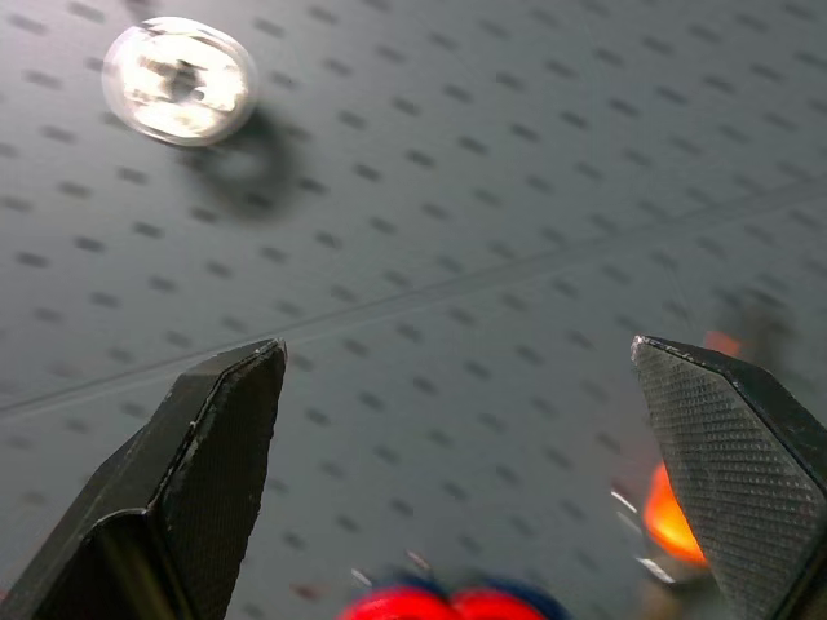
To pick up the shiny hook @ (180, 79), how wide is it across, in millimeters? 66 millimeters
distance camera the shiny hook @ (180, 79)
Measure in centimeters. 21.7 centimeters
